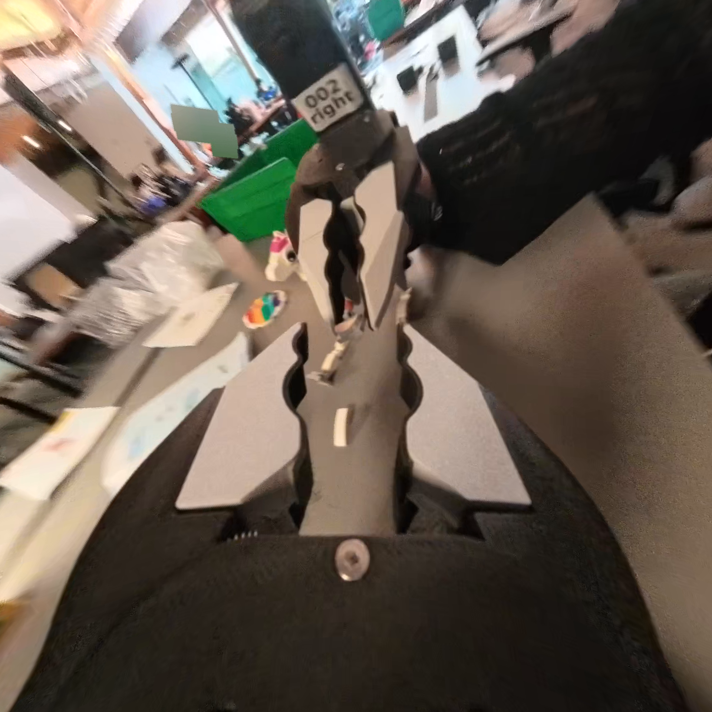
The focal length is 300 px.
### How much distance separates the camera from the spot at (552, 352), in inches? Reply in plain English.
From the lens, the spot at (552, 352) is about 6.9 inches away.

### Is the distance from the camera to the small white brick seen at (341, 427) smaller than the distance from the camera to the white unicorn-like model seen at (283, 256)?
Yes

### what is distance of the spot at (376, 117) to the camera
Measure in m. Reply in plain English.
The spot at (376, 117) is at a depth of 0.194 metres.

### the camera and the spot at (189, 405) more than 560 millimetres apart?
No

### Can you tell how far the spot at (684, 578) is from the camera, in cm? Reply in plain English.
The camera is separated from the spot at (684, 578) by 10.5 centimetres.

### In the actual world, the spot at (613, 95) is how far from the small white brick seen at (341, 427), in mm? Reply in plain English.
The Euclidean distance from the spot at (613, 95) to the small white brick seen at (341, 427) measures 314 millimetres.

